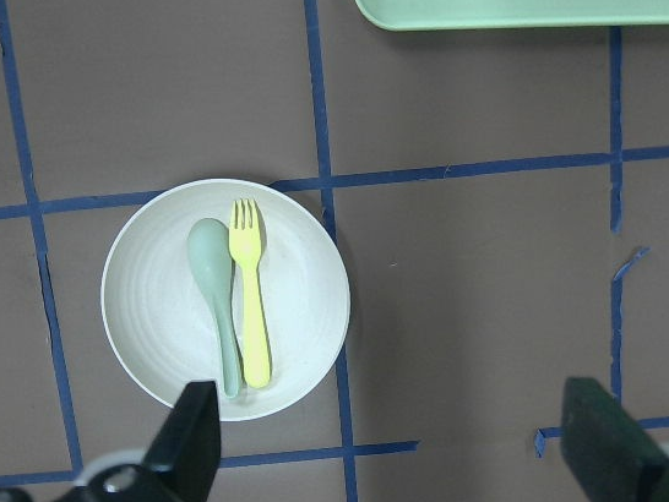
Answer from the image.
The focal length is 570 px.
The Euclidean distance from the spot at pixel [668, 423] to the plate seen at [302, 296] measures 34.3 cm.
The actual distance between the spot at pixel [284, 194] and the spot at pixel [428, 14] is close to 18.1 cm.
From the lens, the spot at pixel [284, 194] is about 47.0 cm away.
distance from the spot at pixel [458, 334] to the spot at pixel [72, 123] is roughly 36.0 cm
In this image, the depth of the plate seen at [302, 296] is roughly 48.0 cm.
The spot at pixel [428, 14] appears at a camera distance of 44.7 cm.
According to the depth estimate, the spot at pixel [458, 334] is 48.7 cm from the camera.
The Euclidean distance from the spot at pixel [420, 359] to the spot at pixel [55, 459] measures 33.1 cm.
